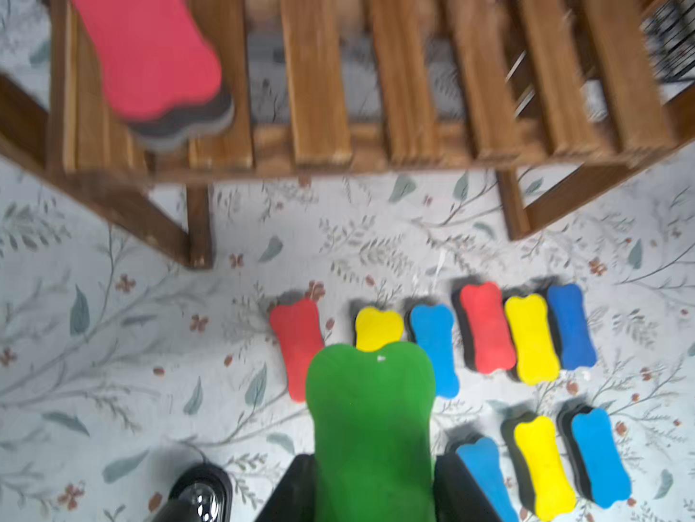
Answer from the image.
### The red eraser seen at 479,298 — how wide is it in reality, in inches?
Around 1.3 inches across.

